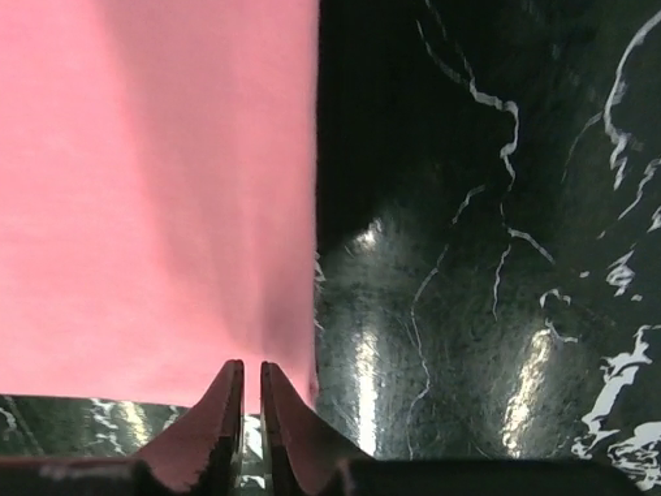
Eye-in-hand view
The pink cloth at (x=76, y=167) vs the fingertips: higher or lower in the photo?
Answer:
The pink cloth at (x=76, y=167) is higher in the photo.
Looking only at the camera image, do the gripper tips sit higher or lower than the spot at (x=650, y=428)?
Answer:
The gripper tips are higher in the camera image.
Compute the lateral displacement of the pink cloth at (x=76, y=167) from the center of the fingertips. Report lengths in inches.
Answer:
Maybe 1.9 in to the left.
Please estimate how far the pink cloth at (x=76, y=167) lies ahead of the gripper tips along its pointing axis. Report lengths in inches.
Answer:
Looks like 1.6 in.
